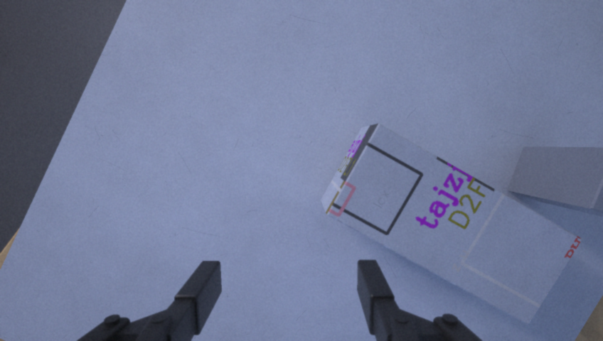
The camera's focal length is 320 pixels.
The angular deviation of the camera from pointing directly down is 5 degrees.
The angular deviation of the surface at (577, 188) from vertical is 0 degrees.
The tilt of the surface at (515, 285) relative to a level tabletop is 0 degrees.
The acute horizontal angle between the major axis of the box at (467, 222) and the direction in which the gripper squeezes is 30 degrees.
